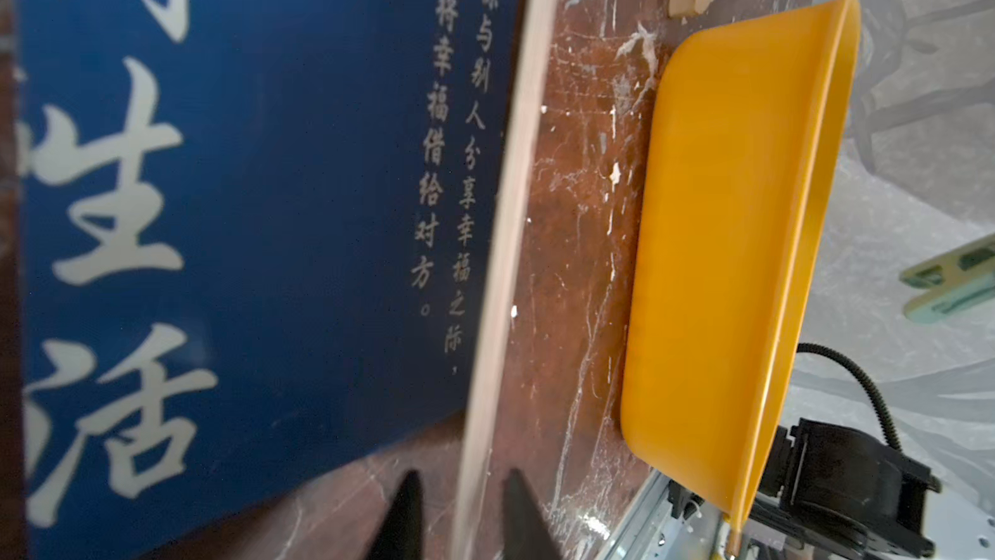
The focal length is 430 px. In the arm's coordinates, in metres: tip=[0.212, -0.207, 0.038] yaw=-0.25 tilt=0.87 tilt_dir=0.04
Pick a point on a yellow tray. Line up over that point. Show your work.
Yellow tray: pixel (758, 80)
Spot straight below the gripper: (388, 436)
Error right in the picture ~ 0.149 m
Error up in the picture ~ 0.090 m
Picture right, in the arm's axes = (cos(yaw), sin(yaw)) = (cos(-0.25), sin(-0.25)) = (0.969, -0.247)
Picture up, in the arm's axes = (-sin(yaw), cos(yaw)) = (0.247, 0.969)
Move = error right * picture right + error up * picture up = 0.149 * (0.969, -0.247) + 0.090 * (0.247, 0.969) = (0.167, 0.050) m
Goal = tip + move = (0.212, -0.207) + (0.167, 0.050) = (0.379, -0.157) m
Length of the move = sqrt(0.167**2 + 0.050**2) = 0.174 m
Lined up before the move (within 0.02 m)? 0.174 >= 0.02, so no
